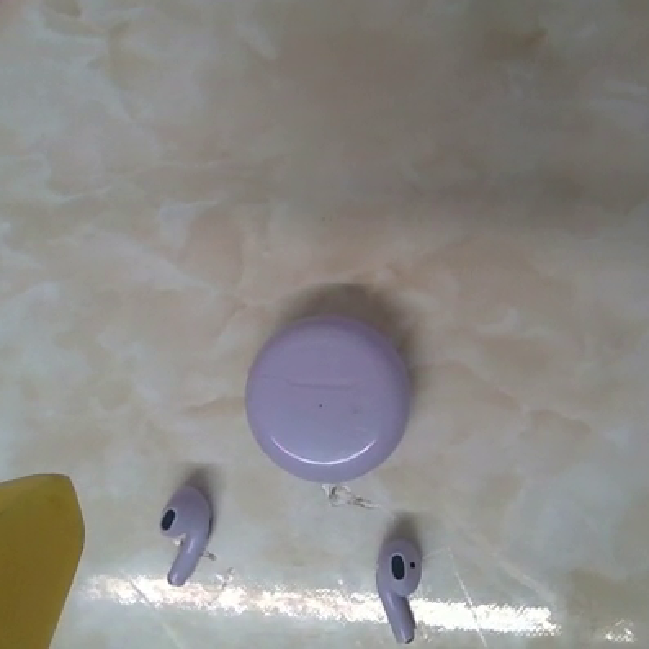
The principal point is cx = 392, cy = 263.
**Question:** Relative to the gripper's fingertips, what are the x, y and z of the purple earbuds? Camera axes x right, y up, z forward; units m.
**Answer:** (-0.064, -0.045, 0.101)

